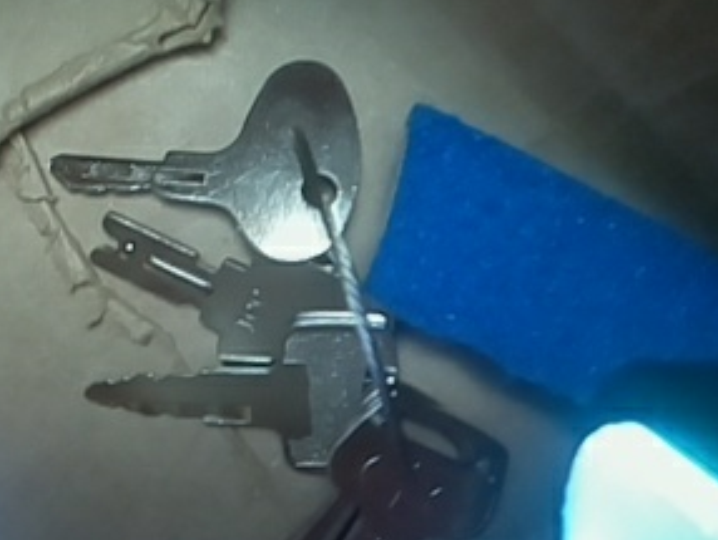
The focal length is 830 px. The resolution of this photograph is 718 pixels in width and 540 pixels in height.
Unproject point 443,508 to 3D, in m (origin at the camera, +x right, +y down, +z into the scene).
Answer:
(0.013, 0.037, 0.138)

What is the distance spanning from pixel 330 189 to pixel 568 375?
0.045m

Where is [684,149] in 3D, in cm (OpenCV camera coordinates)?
(4.8, -1.8, 13.0)

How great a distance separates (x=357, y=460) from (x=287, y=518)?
0.014m

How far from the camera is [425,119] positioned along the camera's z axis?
12.2 centimetres

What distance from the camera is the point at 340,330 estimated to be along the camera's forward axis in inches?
5.34

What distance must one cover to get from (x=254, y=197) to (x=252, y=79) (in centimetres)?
1.9

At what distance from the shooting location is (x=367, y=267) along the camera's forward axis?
0.135 meters

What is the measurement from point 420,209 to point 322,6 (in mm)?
39

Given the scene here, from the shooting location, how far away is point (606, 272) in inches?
4.92

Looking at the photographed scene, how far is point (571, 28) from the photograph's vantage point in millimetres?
128

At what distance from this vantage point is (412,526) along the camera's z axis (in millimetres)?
138

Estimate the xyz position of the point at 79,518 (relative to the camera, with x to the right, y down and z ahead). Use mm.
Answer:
(-45, 41, 133)

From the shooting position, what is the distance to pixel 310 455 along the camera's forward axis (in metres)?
0.136

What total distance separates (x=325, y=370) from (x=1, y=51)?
7.5 cm

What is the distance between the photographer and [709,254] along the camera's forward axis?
12.7 cm

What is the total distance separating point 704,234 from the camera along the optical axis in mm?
133
